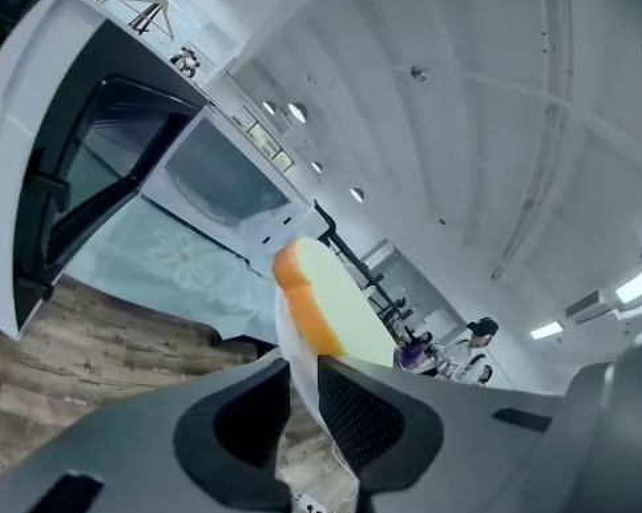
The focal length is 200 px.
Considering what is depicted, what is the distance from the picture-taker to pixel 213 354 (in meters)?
1.00

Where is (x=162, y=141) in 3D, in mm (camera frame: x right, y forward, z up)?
(-269, 261, 206)

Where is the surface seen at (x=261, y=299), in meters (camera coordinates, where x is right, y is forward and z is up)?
(-0.152, 0.490, -0.111)

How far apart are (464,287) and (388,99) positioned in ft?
16.65

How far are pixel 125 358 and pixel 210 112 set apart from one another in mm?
1007

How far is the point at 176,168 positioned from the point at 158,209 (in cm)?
10.2

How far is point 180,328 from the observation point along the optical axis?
36.55 inches

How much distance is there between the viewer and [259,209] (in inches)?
19.58

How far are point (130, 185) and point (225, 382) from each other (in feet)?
1.24

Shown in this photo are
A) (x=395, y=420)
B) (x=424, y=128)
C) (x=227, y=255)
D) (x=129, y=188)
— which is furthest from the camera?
(x=424, y=128)

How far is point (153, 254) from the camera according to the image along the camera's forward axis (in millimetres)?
282

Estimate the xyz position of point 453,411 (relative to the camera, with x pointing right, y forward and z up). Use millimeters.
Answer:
(42, 47, -46)

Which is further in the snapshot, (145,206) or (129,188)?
(145,206)

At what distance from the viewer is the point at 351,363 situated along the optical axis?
88mm

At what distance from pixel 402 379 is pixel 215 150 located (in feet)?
1.52

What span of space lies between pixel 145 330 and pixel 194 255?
31.35 inches

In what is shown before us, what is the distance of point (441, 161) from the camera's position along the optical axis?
3.36m

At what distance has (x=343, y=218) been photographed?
6.47 metres

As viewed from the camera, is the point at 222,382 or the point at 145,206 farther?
the point at 145,206

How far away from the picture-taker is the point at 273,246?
54.0 centimetres

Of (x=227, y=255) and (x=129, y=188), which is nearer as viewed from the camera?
(x=129, y=188)

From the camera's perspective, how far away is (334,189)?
21.414 feet

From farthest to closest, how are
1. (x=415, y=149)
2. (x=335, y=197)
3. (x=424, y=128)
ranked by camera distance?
(x=335, y=197) > (x=415, y=149) > (x=424, y=128)
